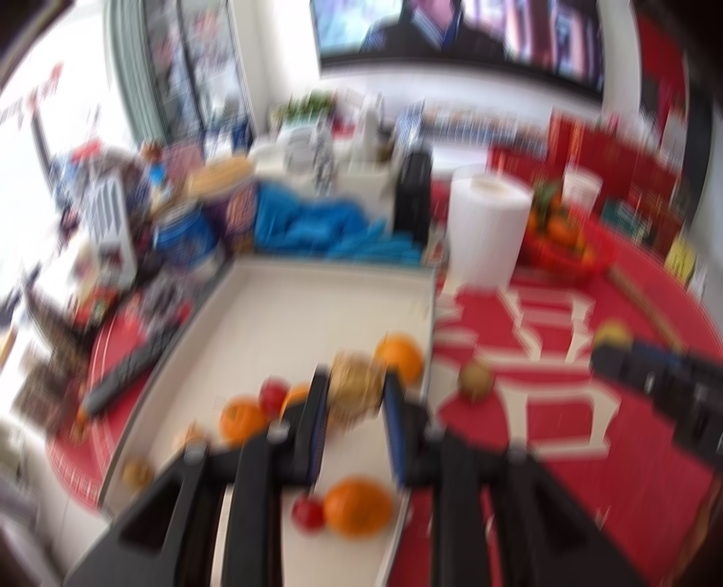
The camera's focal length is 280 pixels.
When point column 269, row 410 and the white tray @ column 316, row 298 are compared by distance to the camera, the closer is point column 269, row 410.
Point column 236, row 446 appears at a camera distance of 7.4 centimeters.
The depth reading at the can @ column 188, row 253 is 22.3 centimeters.
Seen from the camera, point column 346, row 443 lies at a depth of 17.0 centimeters.
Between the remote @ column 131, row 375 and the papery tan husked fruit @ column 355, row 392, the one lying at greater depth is the remote.
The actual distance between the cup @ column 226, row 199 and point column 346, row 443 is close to 24.4 centimeters.
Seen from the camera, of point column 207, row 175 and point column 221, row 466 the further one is point column 207, row 175.
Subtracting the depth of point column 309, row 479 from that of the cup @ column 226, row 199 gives 17.6 centimeters.
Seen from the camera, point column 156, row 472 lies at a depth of 15.0 centimeters.
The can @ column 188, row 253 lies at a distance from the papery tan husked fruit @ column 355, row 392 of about 21.3 centimeters.
